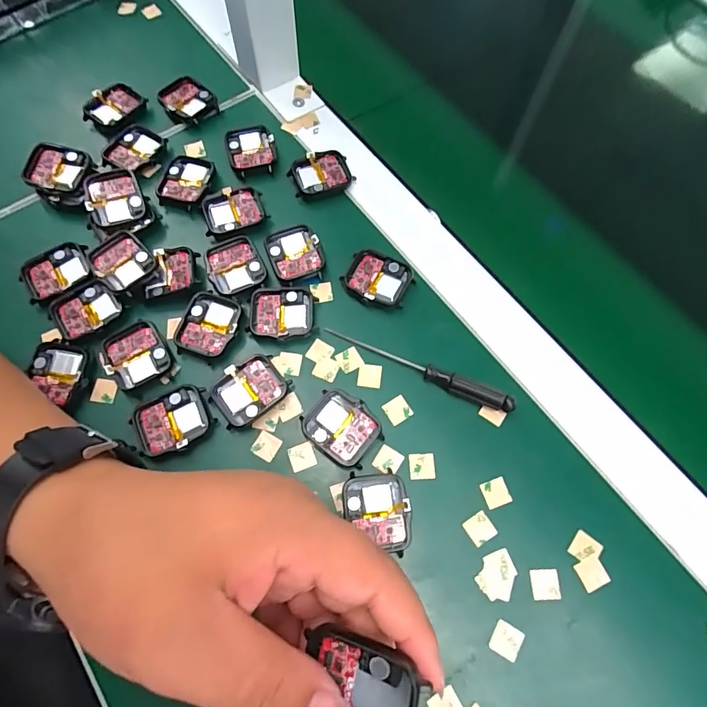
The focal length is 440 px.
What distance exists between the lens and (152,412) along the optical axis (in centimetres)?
27.6

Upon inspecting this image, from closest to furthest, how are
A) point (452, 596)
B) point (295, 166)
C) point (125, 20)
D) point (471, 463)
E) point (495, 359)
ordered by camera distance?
point (452, 596)
point (471, 463)
point (495, 359)
point (295, 166)
point (125, 20)

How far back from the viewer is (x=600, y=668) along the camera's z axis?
0.237 meters

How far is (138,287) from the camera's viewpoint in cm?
30.3

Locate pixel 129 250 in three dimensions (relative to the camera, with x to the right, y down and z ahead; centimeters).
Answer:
(-15.8, -7.3, 30.9)

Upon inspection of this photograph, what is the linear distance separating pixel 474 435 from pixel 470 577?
82 mm

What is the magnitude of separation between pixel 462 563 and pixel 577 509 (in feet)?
0.256

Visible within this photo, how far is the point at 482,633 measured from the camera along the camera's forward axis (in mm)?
243

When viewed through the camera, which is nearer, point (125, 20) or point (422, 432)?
point (422, 432)

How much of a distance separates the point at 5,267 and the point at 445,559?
1.264 feet

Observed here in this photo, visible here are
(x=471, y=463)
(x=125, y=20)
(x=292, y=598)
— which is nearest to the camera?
(x=292, y=598)

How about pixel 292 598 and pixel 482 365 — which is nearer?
pixel 292 598

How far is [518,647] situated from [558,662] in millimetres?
22

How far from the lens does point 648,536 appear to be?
0.855 ft

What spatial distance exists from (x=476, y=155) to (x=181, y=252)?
0.848 feet

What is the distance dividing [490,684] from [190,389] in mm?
241

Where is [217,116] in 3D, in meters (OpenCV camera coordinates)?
(-0.117, -0.203, 0.376)

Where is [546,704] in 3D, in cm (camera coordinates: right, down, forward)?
(10.2, 18.6, 23.1)

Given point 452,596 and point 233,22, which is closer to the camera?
point 452,596

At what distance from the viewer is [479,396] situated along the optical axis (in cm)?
27.9

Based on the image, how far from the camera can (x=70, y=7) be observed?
417 mm

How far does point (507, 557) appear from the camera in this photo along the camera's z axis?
0.255 meters

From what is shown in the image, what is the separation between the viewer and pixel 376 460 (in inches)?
10.76
